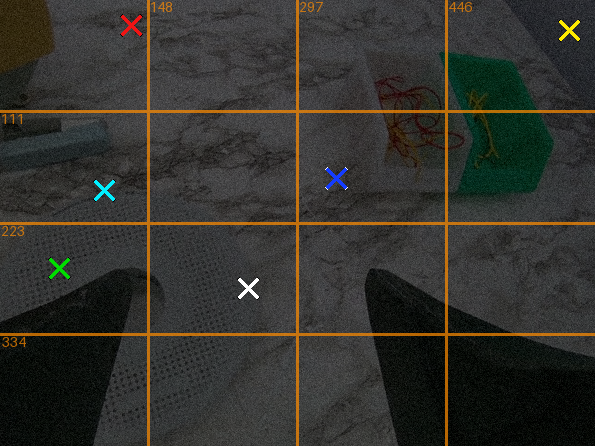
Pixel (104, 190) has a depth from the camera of 0.404 metres.
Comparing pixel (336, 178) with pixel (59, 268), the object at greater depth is pixel (336, 178).
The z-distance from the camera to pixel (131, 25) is 0.513 metres.
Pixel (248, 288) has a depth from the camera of 0.335 metres.
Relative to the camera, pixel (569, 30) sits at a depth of 0.758 metres.
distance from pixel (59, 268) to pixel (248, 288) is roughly 0.149 metres
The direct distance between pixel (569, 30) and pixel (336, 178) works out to 0.592 metres.
